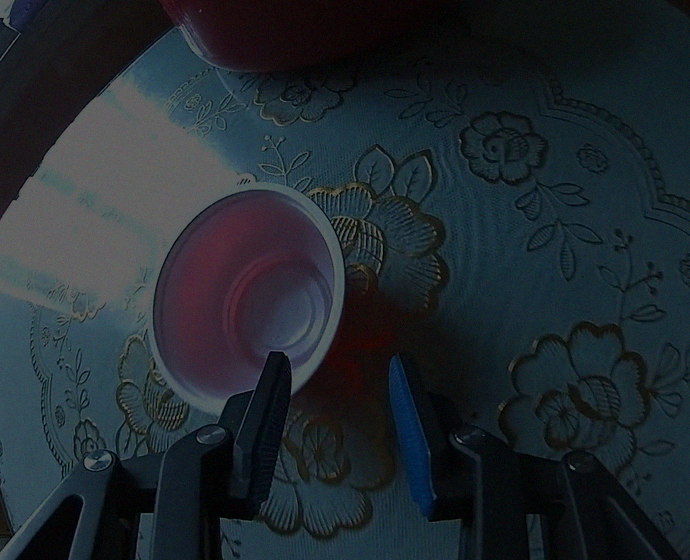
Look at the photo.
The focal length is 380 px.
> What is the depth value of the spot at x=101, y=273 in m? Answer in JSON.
{"answer_m": 0.307}
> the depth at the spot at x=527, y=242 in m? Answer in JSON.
{"answer_m": 0.193}
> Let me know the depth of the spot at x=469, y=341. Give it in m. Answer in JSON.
{"answer_m": 0.191}
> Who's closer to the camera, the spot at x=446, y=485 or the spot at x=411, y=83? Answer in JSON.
{"answer": "spot at x=446, y=485"}
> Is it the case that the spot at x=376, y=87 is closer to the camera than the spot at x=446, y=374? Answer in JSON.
{"answer": false}
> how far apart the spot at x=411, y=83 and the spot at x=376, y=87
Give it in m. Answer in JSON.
{"answer_m": 0.027}
